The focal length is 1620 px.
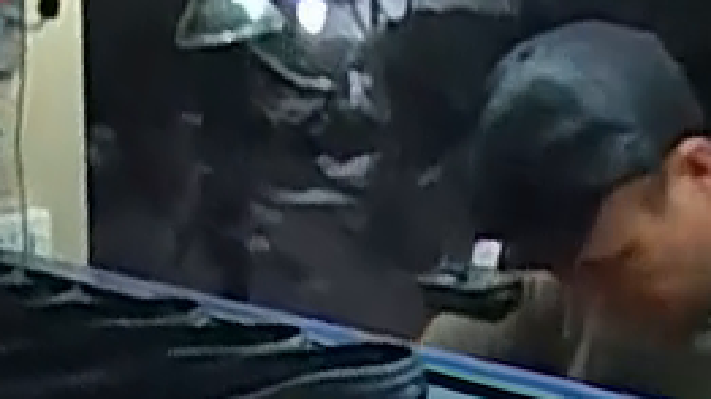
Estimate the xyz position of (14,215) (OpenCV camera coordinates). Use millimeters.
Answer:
(-336, 16, 1594)

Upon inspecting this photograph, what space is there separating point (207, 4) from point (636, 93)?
1.208ft

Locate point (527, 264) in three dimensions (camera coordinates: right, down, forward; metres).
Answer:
(0.138, 0.052, 1.299)

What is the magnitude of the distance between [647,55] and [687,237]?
0.147 m

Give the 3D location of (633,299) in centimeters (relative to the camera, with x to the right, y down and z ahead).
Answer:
(22.3, 8.0, 129.4)

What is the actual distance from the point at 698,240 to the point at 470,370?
0.369 m

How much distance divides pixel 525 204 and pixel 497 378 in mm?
368

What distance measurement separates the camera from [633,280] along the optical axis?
127.1 cm

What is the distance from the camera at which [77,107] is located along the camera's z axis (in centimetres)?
189.8

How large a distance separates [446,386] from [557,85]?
1.276 feet

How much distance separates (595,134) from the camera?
125.1 centimetres

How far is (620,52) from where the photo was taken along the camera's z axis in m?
1.260

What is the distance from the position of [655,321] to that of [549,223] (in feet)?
0.398

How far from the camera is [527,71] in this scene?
126.5 centimetres

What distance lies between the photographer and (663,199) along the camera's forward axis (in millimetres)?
1205

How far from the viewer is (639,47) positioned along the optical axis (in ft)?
4.206

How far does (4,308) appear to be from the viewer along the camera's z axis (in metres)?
1.152

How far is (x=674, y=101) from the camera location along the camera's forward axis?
1.223m
